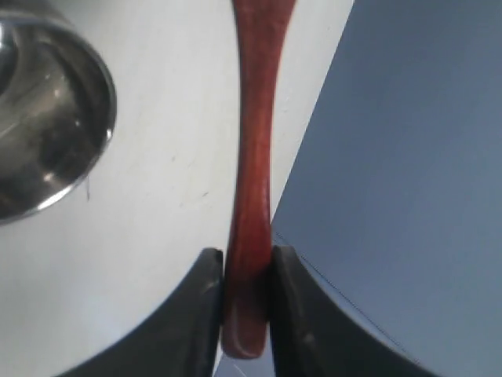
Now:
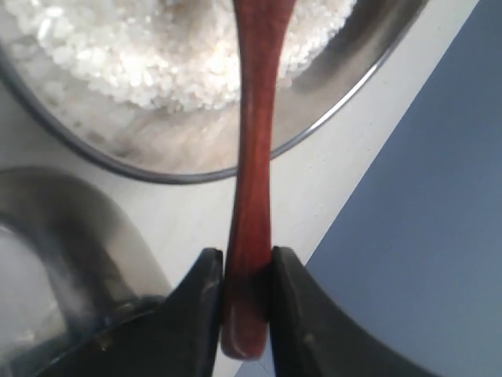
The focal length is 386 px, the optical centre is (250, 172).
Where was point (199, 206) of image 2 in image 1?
[130, 90]
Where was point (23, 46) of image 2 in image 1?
out of view
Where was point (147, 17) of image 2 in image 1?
out of view
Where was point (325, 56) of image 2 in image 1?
out of view
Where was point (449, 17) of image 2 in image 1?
out of view
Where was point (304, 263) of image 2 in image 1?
[288, 170]
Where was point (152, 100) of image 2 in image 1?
out of view
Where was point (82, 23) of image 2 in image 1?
out of view
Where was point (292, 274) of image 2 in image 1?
on the gripper
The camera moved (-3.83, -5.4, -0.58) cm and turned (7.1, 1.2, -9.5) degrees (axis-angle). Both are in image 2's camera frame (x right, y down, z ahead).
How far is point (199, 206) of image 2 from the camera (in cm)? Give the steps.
Match in image 1: (130, 90)
Lens distortion: small
Without the rotation = (130, 90) rotated by (-7.1, -1.2, 9.5) degrees = (135, 119)
Disparity in y = 119 - 206 = -87 px
Pixels from centre = 119 - 172 = -53 px
Depth = (focal length * move down - pixels from centre * move ahead) / disparity = (386 * (-5.4) - (-53) * (-0.58)) / (-87) = (-2084.4 - 30.74) / (-87) = -2115.14 / (-87) = 24.3 cm
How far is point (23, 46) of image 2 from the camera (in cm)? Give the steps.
Match in image 1: out of view, so can't triangulate
Depth ≈ 8.3 cm
